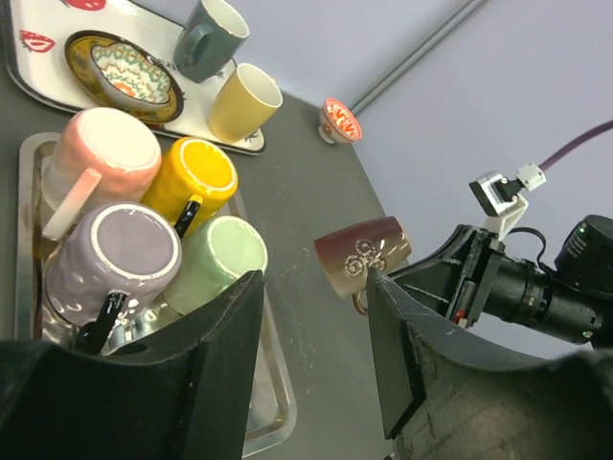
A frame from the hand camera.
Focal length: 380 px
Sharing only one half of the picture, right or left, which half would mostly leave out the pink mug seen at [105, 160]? right
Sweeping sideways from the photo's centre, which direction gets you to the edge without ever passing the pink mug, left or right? right
